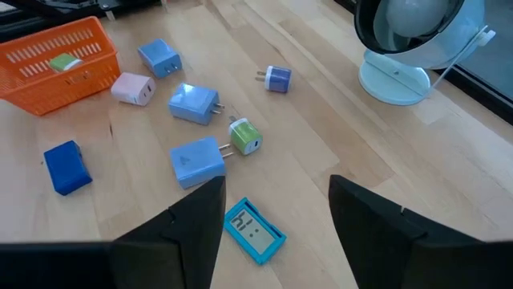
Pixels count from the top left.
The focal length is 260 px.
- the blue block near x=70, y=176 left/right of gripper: left
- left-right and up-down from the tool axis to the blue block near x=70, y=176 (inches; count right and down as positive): (-8.9, 3.4)
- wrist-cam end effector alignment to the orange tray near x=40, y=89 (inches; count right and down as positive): (-11.5, -0.1)
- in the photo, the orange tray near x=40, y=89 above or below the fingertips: above
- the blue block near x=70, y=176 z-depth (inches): 11.8
